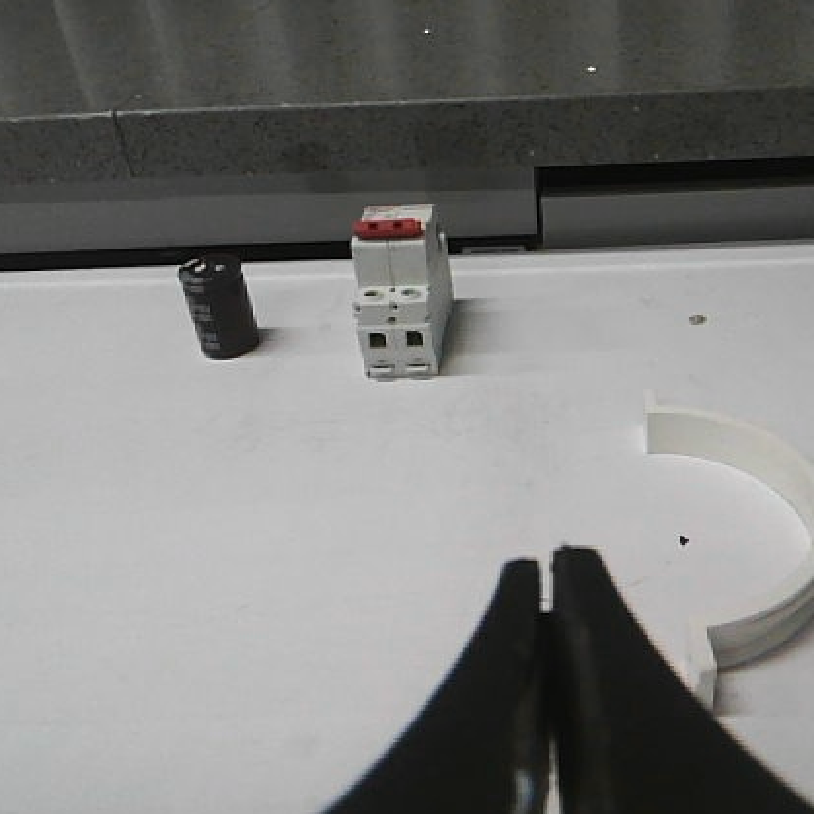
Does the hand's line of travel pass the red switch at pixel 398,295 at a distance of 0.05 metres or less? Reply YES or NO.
NO.
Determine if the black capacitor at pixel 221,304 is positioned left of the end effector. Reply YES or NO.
YES.
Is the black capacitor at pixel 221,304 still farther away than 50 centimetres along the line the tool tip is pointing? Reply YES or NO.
NO.
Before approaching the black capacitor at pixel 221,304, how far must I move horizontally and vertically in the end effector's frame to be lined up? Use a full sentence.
In the end effector's frame, pointing the fingers straight at the black capacitor at pixel 221,304 calls for a shift of 0.165 metres left and 0.067 metres down.
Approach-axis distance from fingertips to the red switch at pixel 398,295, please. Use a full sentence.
In the pointing direction, the distance still to close between the jaws and the red switch at pixel 398,295 is 0.334 metres.
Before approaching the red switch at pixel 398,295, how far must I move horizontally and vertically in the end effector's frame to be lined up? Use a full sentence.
Aligning the claw with the red switch at pixel 398,295 in the end effector's frame takes 0.073 metres left and 0.055 metres down.
